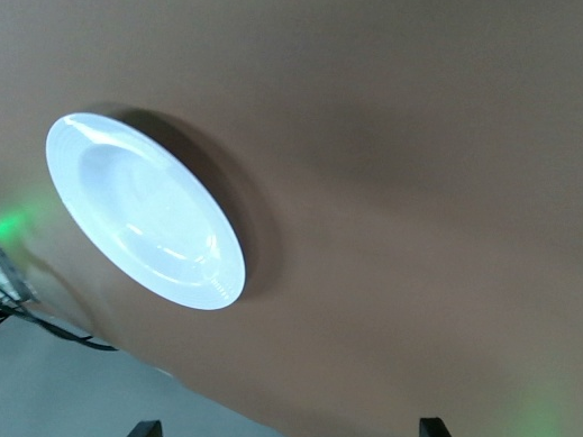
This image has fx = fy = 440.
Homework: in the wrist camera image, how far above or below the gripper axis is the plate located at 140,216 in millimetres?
79 up
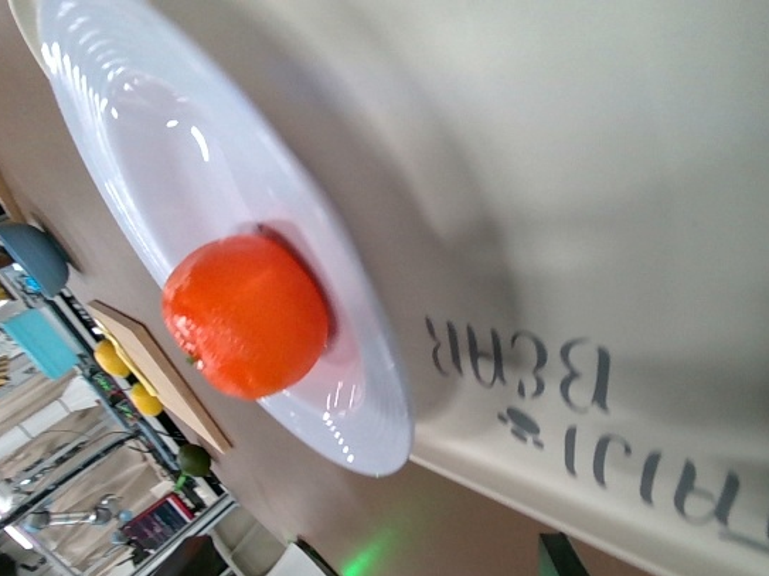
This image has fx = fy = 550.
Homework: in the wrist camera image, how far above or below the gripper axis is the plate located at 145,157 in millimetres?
135 up
